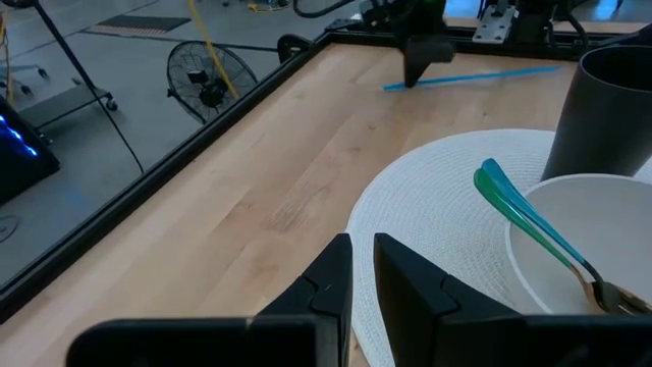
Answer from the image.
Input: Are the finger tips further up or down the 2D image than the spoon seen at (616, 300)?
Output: up
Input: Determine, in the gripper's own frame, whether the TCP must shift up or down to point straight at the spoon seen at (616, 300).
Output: down
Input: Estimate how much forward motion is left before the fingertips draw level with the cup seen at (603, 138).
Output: approx. 5.8 in
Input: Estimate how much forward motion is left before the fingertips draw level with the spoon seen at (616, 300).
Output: approx. 3.4 in
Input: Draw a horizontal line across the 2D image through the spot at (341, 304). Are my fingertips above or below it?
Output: above
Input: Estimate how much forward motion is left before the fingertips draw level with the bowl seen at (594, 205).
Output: approx. 5.1 in
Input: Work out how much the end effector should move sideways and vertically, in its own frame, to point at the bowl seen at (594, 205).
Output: right by 7.4 in, down by 1.6 in
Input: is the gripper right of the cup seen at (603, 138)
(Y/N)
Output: N
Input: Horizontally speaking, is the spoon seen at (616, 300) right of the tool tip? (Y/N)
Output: Y
